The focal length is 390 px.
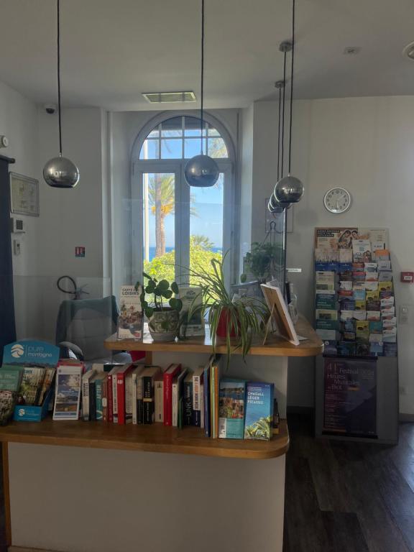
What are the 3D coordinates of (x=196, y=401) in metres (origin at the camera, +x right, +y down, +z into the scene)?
(-0.05, 0.56, 1.75)

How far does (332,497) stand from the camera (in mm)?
2449

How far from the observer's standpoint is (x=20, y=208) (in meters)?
3.66

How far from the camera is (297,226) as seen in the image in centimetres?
366

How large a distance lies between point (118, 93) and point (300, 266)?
2.28 meters

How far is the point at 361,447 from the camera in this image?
3076 mm

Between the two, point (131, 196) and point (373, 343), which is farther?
point (131, 196)

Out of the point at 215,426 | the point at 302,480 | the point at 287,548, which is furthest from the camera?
the point at 302,480

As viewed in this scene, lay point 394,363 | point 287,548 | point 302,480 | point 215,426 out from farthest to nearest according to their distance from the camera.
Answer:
point 394,363 > point 302,480 > point 287,548 > point 215,426

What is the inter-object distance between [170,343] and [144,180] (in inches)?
129

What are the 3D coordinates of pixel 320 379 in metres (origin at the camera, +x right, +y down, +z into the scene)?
(0.95, 0.86, 3.27)

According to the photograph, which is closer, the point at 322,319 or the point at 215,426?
the point at 215,426

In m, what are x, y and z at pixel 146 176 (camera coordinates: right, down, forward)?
(-0.72, -1.17, 4.63)

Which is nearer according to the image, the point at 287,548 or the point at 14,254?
the point at 287,548

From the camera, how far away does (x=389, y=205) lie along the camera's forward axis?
356 centimetres

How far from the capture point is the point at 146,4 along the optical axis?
7.27ft

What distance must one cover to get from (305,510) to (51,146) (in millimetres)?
3830

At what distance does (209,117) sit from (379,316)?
2.82 meters

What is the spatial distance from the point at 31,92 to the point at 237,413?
3.41 m

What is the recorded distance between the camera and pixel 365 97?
3527mm

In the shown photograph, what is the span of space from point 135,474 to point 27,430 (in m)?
0.54

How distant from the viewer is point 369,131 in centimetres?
355

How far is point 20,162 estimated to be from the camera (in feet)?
12.0
